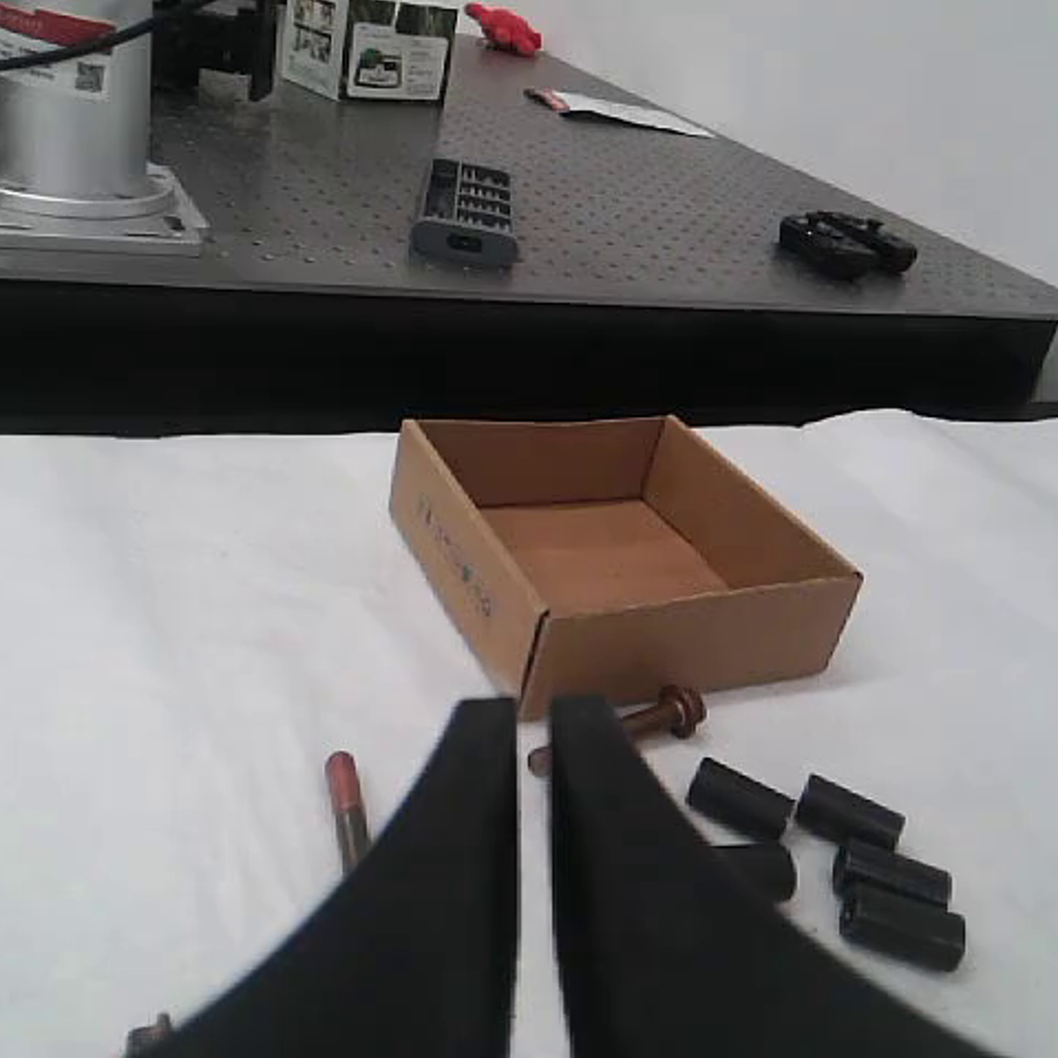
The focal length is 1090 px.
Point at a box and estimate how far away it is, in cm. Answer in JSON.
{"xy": [608, 559], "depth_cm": 51.3}
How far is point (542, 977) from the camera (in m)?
0.310
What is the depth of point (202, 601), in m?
0.426
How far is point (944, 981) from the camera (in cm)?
33.5
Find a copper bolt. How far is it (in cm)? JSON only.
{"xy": [681, 710], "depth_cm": 40.8}
